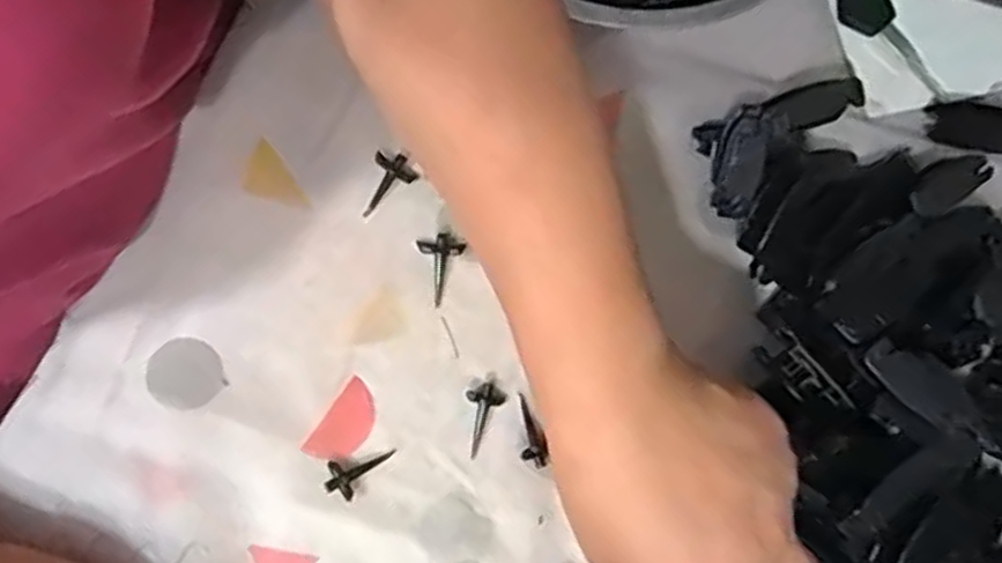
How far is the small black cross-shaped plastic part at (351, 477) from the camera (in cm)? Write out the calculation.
Edges: (326, 465), (394, 453)
Physical span: about 3.0 cm
Apparent span = sqrt((394 - 326)^2 + (465 - 453)^2) = 69 px
Focal length: about 840 px
Depth = focal length * physical span / apparent span = 840 * 3.0 / 69 = 36.5 cm
